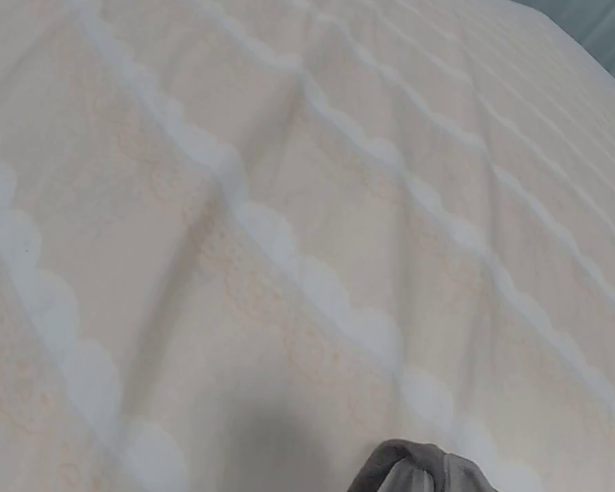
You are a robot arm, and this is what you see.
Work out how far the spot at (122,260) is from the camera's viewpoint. 11.9 centimeters
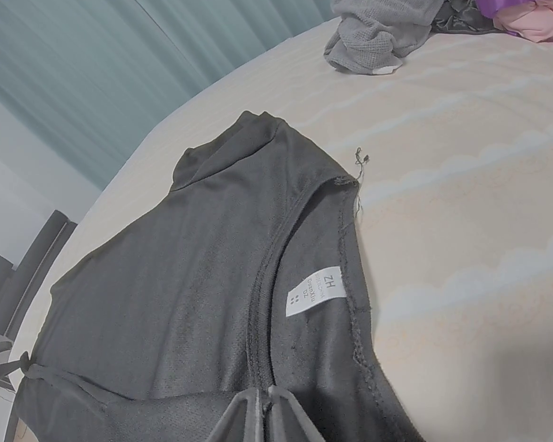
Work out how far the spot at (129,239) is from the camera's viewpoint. 32.7 centimeters
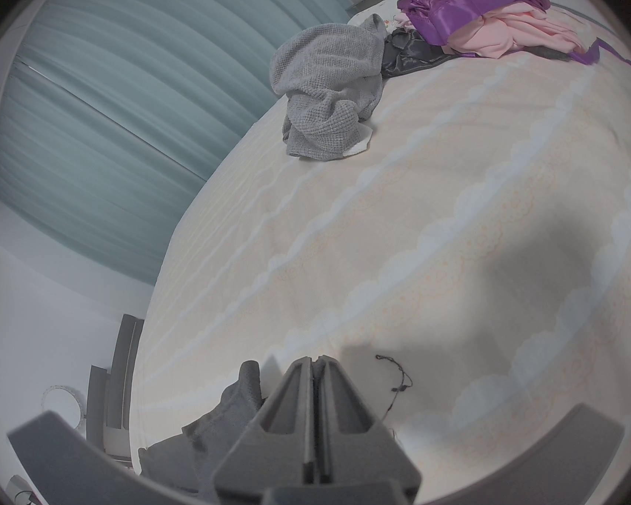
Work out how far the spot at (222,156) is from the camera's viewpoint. 122.2 centimeters
